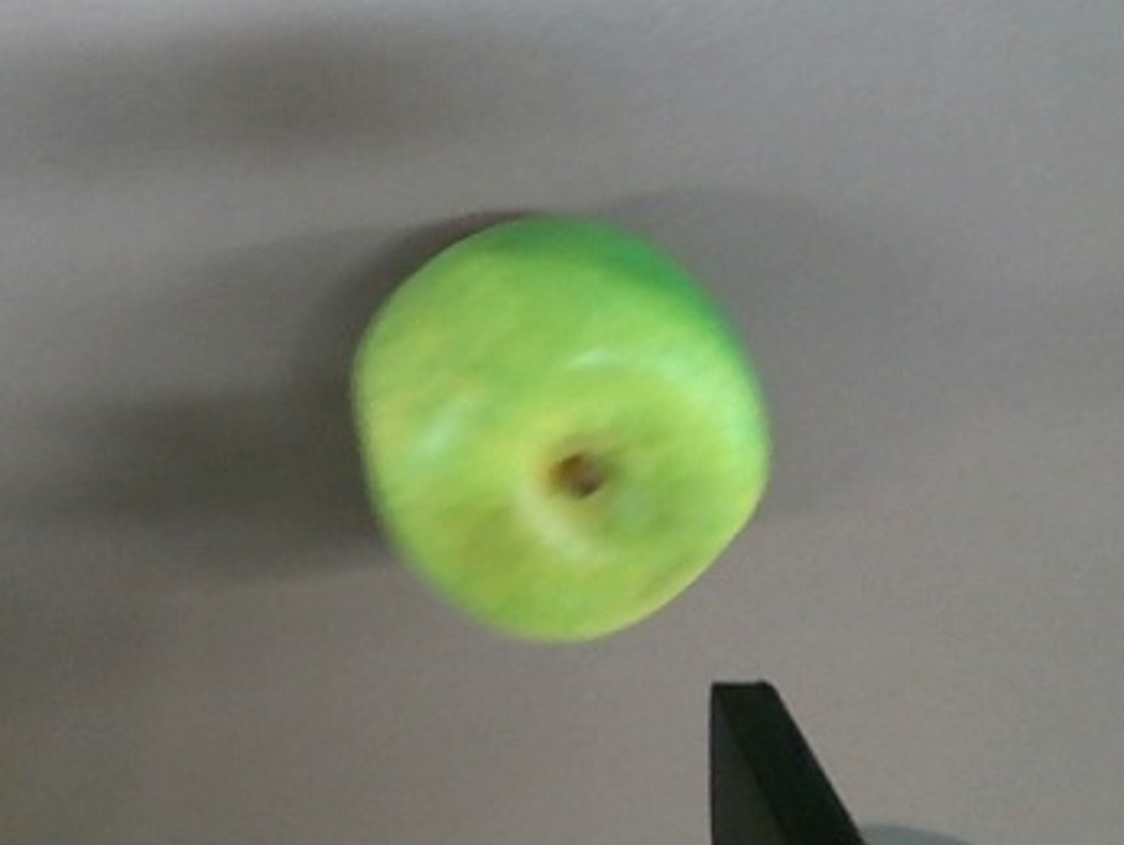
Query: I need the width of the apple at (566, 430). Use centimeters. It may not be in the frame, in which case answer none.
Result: 7.5 cm
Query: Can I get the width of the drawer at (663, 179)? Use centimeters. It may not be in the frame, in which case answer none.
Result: none
